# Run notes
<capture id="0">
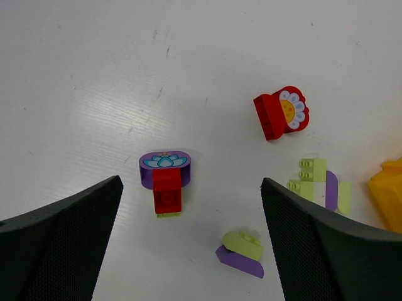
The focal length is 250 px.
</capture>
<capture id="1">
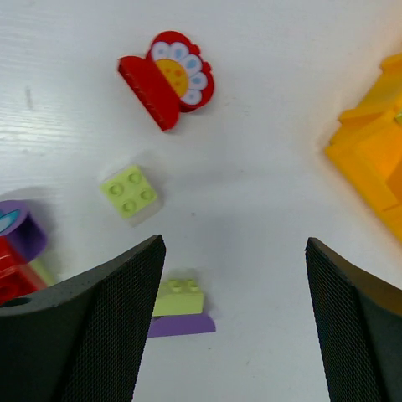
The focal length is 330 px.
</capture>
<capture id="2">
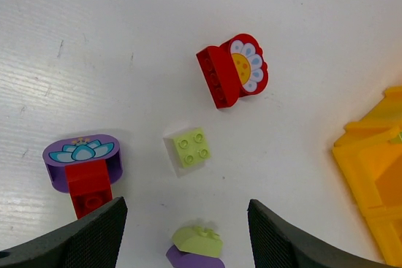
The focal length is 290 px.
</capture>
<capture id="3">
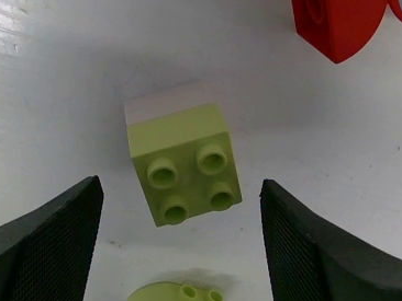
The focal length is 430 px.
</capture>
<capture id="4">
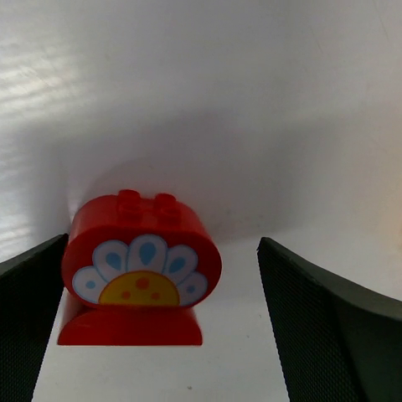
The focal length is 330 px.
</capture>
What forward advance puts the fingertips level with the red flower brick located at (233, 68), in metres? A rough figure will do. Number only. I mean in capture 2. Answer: 0.18
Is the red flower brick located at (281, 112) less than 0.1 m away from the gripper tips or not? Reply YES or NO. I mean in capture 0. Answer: NO
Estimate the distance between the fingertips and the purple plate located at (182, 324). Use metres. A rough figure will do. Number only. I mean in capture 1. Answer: 0.17
